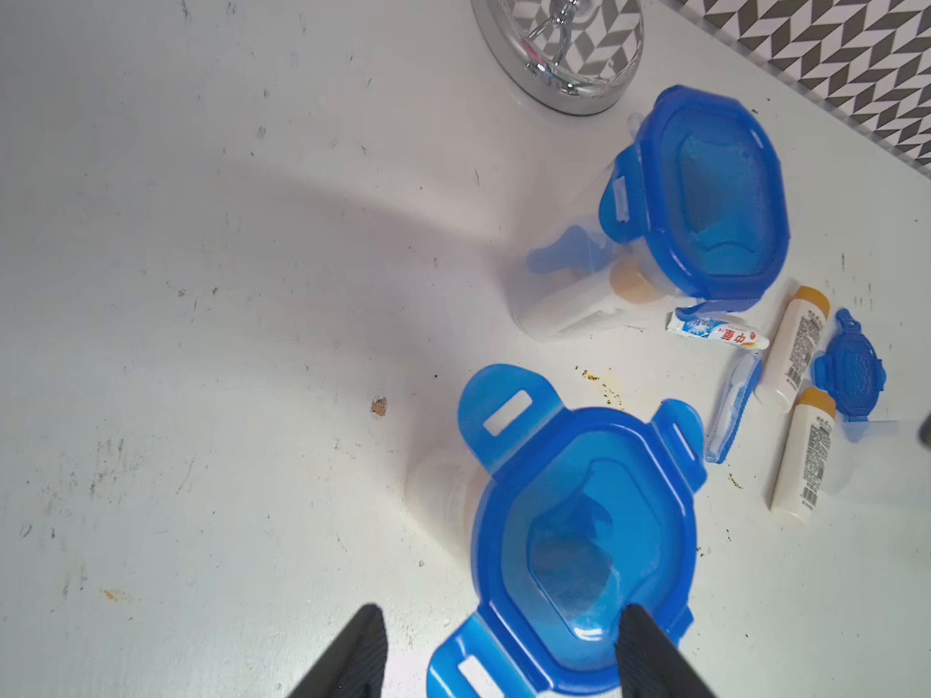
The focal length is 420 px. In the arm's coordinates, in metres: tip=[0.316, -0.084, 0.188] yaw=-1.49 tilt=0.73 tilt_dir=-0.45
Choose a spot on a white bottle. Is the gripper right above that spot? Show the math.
White bottle: pixel (798, 339)
Where the gripper would land: (367, 510)
Error right in the picture: about 0.374 m
Error up in the picture: about 0.124 m
Picture right, in the arm's axes = (cos(yaw), sin(yaw)) = (cos(-1.49), sin(-1.49)) = (0.081, -0.997)
Picture up, in the arm's axes = (-sin(yaw), cos(yaw)) = (0.997, 0.081)
Move = error right * picture right + error up * picture up = 0.374 * (0.081, -0.997) + 0.124 * (0.997, 0.081) = (0.154, -0.363) m
New position = tip + move = (0.316, -0.084) + (0.154, -0.363) = (0.470, -0.447) m
Length of the move = sqrt(0.154^2 + (-0.363)^2) = 0.394 m
Lined up (within 0.02 m)? 0.394 >= 0.02, so no
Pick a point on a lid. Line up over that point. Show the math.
Lid: pixel (693, 193)
Where the gripper would land: (367, 510)
Error right in the picture: about 0.104 m
Error up in the picture: about 0.132 m
Picture right, in the arm's axes = (cos(yaw), sin(yaw)) = (cos(-1.49), sin(-1.49)) = (0.081, -0.997)
Picture up, in the arm's axes = (-sin(yaw), cos(yaw)) = (0.997, 0.081)
Move = error right * picture right + error up * picture up = 0.104 * (0.081, -0.997) + 0.132 * (0.997, 0.081) = (0.140, -0.093) m
New position = tip + move = (0.316, -0.084) + (0.140, -0.093) = (0.456, -0.177) m
Length of the move = sqrt(0.140^2 + (-0.093)^2) = 0.168 m
Lined up to begin with (within 0.02 m)? 0.168 >= 0.02, so no
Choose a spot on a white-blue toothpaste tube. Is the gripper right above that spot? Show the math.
White-blue toothpaste tube: pixel (727, 331)
Where the gripper would land: (367, 510)
Error right in the picture: about 0.293 m
Error up in the picture: about 0.125 m
Picture right, in the arm's axes = (cos(yaw), sin(yaw)) = (cos(-1.49), sin(-1.49)) = (0.081, -0.997)
Picture up, in the arm's axes = (-sin(yaw), cos(yaw)) = (0.997, 0.081)
Move = error right * picture right + error up * picture up = 0.293 * (0.081, -0.997) + 0.125 * (0.997, 0.081) = (0.148, -0.282) m
New position = tip + move = (0.316, -0.084) + (0.148, -0.282) = (0.464, -0.366) m
Length of the move = sqrt(0.148^2 + (-0.282)^2) = 0.318 m
Lined up (within 0.02 m)? 0.318 >= 0.02, so no
